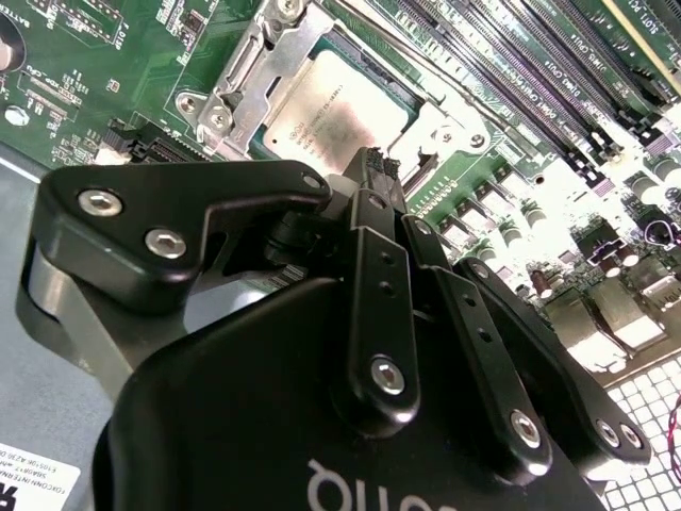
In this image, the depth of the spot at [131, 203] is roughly 7.7 cm.
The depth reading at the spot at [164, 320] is 7.5 cm.
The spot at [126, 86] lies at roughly 15.7 cm from the camera.
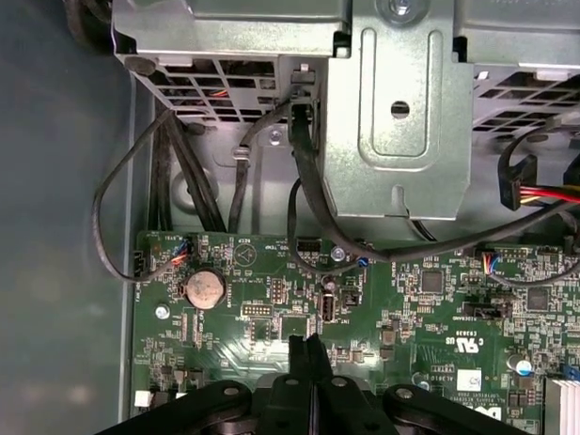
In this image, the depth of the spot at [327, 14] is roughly 12.6 cm.
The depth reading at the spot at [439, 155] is 12.5 cm.
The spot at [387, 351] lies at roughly 20.4 cm from the camera.
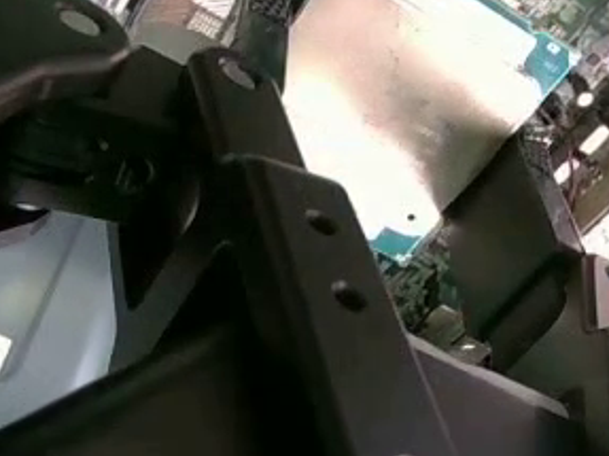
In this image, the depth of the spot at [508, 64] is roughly 14.5 cm.
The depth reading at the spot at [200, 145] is 10.4 cm.
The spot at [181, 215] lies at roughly 10.9 cm from the camera.
